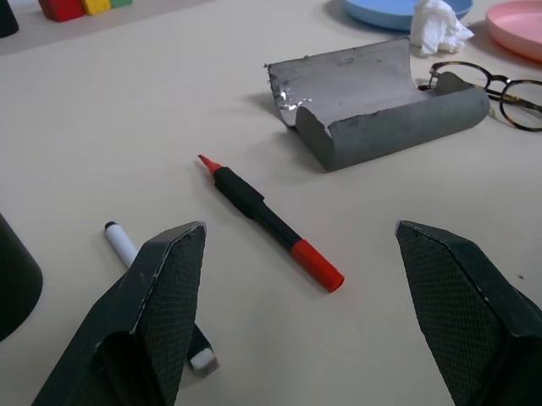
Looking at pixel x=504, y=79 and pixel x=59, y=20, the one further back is pixel x=59, y=20.
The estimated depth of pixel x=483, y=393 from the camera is 6.2 centimetres.
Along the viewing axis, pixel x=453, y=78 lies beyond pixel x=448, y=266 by 21.8 centimetres.
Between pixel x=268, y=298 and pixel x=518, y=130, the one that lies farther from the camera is pixel x=518, y=130.
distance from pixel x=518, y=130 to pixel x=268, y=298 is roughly 26.6 centimetres
